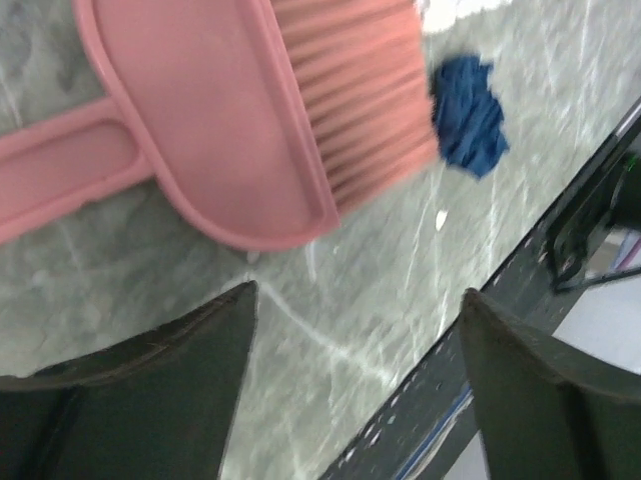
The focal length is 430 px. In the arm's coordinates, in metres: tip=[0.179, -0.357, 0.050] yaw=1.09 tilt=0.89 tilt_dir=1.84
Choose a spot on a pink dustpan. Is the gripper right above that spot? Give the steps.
Pink dustpan: pixel (196, 124)
Spot straight below the gripper: (295, 261)
Gap right in the picture ≈ -0.036 m
Gap up in the picture ≈ 0.056 m
Picture right, in the arm's axes = (cos(yaw), sin(yaw)) = (cos(1.09), sin(1.09)) = (0.462, 0.887)
Picture up, in the arm's axes = (-sin(yaw), cos(yaw)) = (-0.887, 0.462)
Move = gap right × picture right + gap up × picture up = -0.036 × (0.462, 0.887) + 0.056 × (-0.887, 0.462) = (-0.066, -0.006) m
Goal = tip + move = (0.179, -0.357) + (-0.066, -0.006) = (0.113, -0.363) m
Distance to move = √((-0.066)² + (-0.006)²) = 0.066 m
Lined up (within 0.02 m)? 0.066 ≥ 0.02, so no
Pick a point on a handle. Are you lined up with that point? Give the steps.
Handle: pixel (64, 162)
Spot straight below the gripper: (295, 261)
Gap right in the picture ≈ -0.071 m
Gap up in the picture ≈ 0.048 m
Picture right, in the arm's axes = (cos(yaw), sin(yaw)) = (cos(1.09), sin(1.09)) = (0.462, 0.887)
Picture up, in the arm's axes = (-sin(yaw), cos(yaw)) = (-0.887, 0.462)
Move = gap right × picture right + gap up × picture up = -0.071 × (0.462, 0.887) + 0.048 × (-0.887, 0.462) = (-0.075, -0.041) m
Goal = tip + move = (0.179, -0.357) + (-0.075, -0.041) = (0.104, -0.398) m
Distance to move = √((-0.075)² + (-0.041)²) = 0.085 m
Lined up (within 0.02 m)? 0.085 ≥ 0.02, so no
